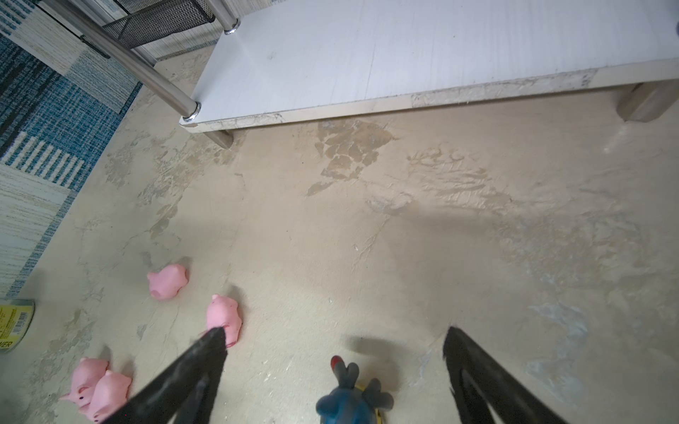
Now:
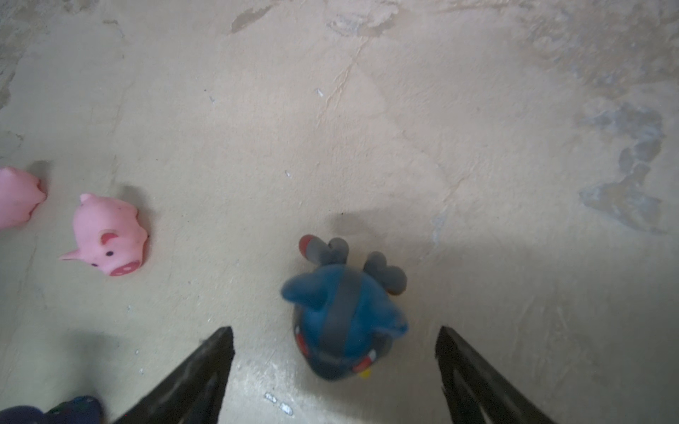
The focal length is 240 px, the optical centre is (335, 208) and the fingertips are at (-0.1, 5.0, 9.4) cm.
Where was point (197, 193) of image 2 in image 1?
[274, 301]
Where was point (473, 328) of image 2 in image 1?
out of view
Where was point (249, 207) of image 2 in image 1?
[304, 319]
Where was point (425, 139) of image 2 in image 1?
[420, 296]
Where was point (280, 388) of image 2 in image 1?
out of view
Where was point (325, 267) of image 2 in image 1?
[340, 389]
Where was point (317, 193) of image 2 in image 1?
[347, 319]
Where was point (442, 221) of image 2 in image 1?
[427, 360]
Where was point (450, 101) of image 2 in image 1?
[439, 272]
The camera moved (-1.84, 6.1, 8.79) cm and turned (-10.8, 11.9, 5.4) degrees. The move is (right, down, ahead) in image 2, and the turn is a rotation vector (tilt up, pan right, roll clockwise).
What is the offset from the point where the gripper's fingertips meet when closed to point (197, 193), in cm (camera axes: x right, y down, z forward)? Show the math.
In image 1: (274, 301)
Lens distortion: small, but non-square pixels can throw off triangulation
Depth ~ 15.7 cm
Right of the camera = (x - centre x) * depth / focal length = (197 - 335) * 15.7 / 240 = -9.0 cm
Down from the camera = (y - centre y) * depth / focal length = (193 - 208) * 15.7 / 240 = -1.0 cm
Offset = (right, down, depth) - fingertips = (-9.0, -1.0, 15.7) - (-0.1, 5.0, 9.4) = (-8.9, -6.0, 6.3) cm
Between the fingers? no
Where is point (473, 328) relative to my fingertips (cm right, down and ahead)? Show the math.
In image 1: out of view, so can't triangulate
Depth ~ 11.3 cm
Right of the camera ~ 6.5 cm
Down from the camera ~ 5.3 cm
Offset = (right, down, depth) - fingertips = (6.5, 5.3, 11.3) - (-0.1, 5.0, 9.4) = (6.6, 0.3, 1.9) cm
Between the fingers? no
